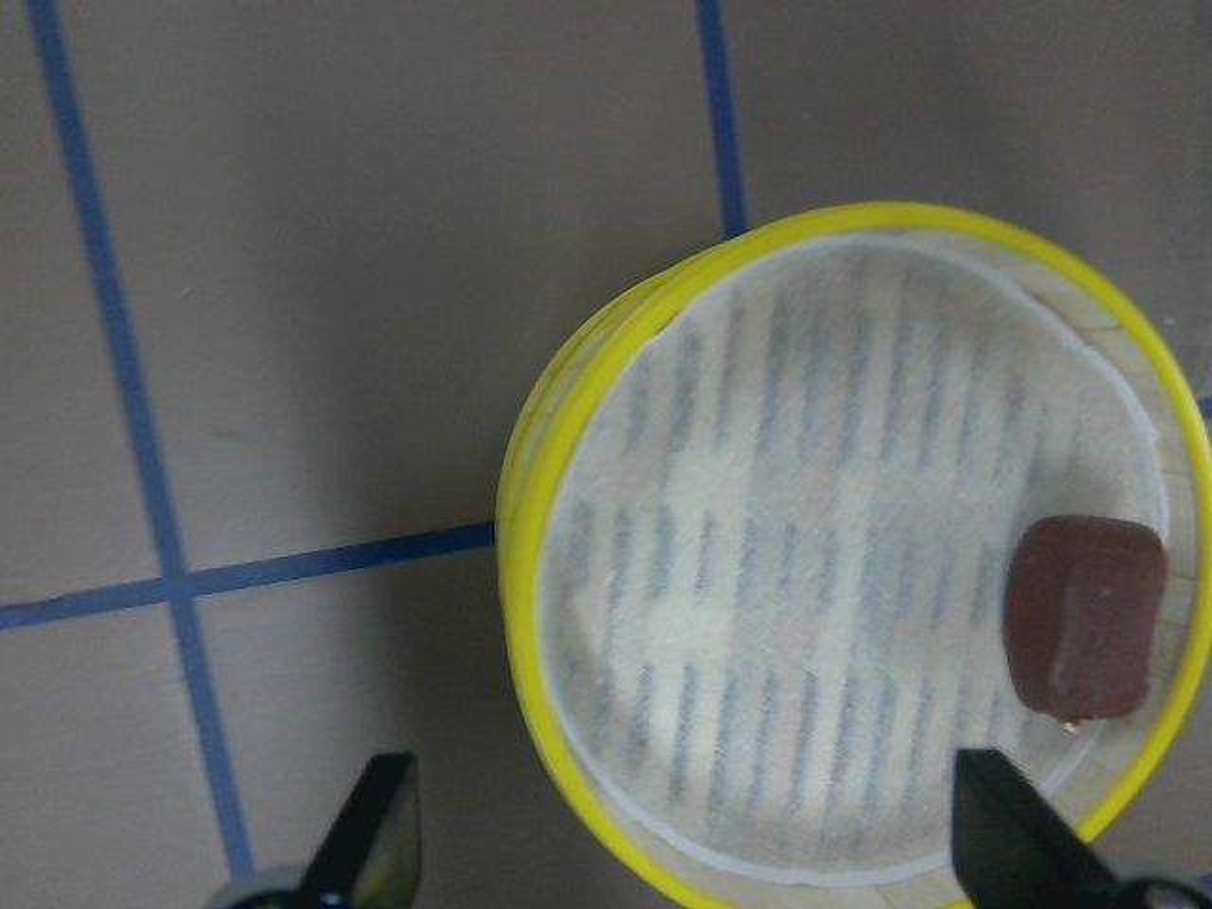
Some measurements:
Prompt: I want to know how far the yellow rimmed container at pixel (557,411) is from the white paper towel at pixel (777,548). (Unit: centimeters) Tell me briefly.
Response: Estimated: 9.5cm.

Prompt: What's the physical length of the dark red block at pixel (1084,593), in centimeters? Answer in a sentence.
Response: It measures roughly 6.2cm.

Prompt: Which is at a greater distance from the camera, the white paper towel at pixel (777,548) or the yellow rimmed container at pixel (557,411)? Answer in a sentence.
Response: The farther one is the white paper towel.

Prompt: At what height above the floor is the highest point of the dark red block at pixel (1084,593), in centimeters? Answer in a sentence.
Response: Its top is 12.7cm up.

